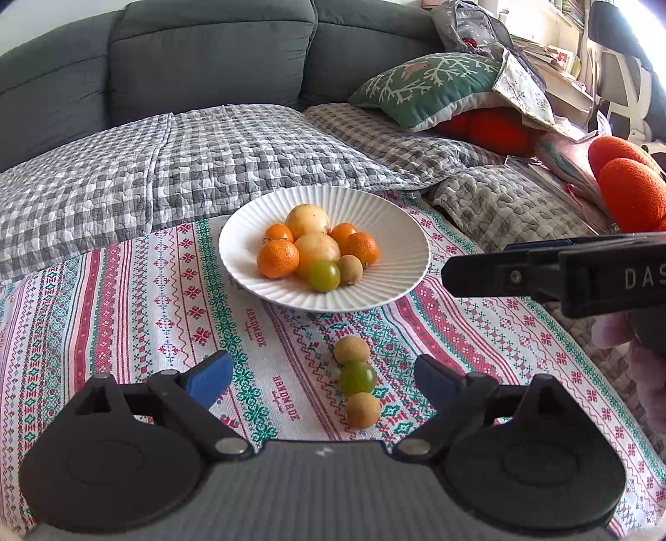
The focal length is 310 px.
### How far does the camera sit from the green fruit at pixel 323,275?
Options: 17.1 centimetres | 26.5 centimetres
26.5 centimetres

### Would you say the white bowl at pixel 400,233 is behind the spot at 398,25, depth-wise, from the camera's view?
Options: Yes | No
No

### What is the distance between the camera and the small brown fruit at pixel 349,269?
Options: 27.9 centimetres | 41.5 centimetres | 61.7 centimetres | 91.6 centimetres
27.9 centimetres

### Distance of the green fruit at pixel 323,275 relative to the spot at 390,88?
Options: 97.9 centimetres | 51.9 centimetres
51.9 centimetres

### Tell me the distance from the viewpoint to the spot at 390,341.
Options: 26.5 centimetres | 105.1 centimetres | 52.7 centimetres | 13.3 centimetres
26.5 centimetres

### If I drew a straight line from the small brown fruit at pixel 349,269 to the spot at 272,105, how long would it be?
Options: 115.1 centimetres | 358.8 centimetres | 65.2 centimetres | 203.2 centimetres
65.2 centimetres

